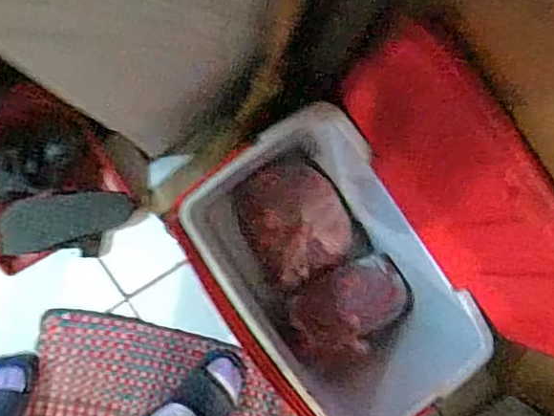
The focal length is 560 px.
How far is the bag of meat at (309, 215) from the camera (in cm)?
99.4
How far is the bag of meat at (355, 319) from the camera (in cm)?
97.5
